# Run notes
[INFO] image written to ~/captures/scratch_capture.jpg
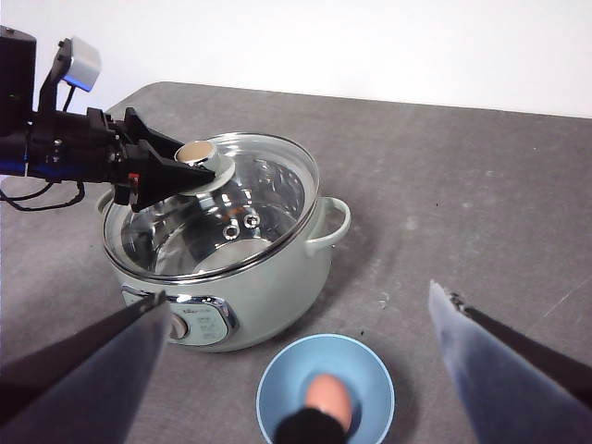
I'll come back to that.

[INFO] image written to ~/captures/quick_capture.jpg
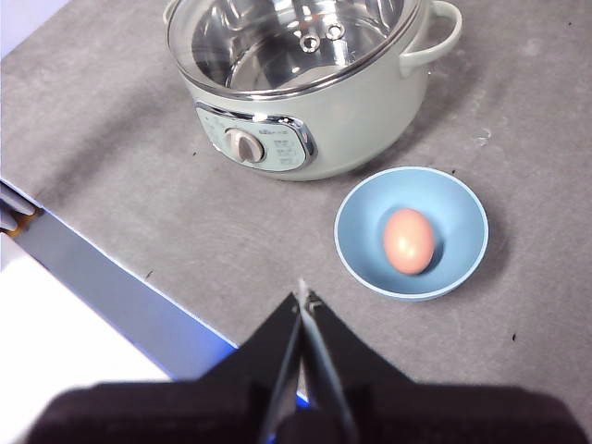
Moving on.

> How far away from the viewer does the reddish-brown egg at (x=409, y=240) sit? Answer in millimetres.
From where the picture was taken, the reddish-brown egg at (x=409, y=240) is about 351 mm away.
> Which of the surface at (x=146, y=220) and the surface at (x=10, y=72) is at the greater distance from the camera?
From the camera's viewpoint, the farther of the surface at (x=146, y=220) and the surface at (x=10, y=72) is the surface at (x=10, y=72).
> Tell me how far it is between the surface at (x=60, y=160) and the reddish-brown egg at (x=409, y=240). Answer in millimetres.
In the real scene, the surface at (x=60, y=160) and the reddish-brown egg at (x=409, y=240) are separated by 471 mm, point to point.
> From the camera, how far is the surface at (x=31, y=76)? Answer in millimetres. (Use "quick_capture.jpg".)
The surface at (x=31, y=76) has a depth from the camera of 673 mm.
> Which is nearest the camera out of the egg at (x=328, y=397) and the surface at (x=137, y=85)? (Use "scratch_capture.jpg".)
Of the surface at (x=137, y=85) and the egg at (x=328, y=397), the one nearer the lens is the egg at (x=328, y=397).
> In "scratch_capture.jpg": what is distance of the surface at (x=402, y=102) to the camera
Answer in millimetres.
Measured from the camera, the surface at (x=402, y=102) is 829 mm away.
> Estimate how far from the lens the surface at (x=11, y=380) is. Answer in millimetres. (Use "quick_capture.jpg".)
The photo places the surface at (x=11, y=380) at a depth of 422 mm.
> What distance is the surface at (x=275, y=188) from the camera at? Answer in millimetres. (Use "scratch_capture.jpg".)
The photo places the surface at (x=275, y=188) at a depth of 526 mm.
